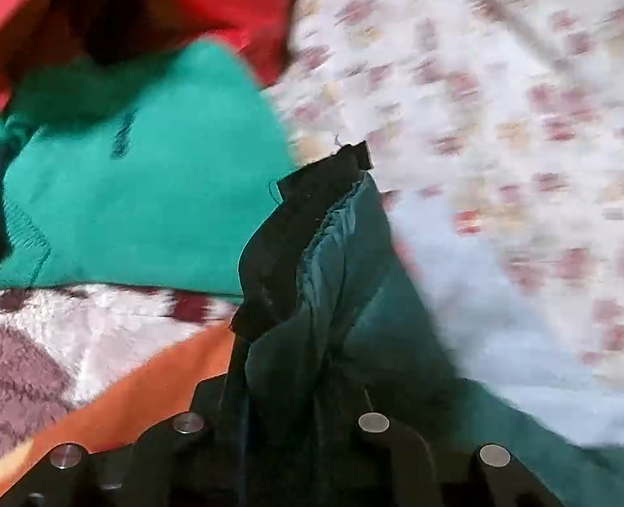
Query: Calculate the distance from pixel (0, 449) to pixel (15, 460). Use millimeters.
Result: Pixel (0, 449) and pixel (15, 460) sit about 12 millimeters from each other.
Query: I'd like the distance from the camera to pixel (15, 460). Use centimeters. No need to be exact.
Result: The z-distance from the camera to pixel (15, 460) is 12 centimeters.
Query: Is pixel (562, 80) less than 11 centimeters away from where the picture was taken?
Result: Nope.
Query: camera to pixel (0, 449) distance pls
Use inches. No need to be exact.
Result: Along the camera's viewing axis, pixel (0, 449) is 5 inches out.
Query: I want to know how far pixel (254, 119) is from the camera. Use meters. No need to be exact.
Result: Pixel (254, 119) appears at a camera distance of 0.26 meters.
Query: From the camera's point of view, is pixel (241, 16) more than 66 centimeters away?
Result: Nope.
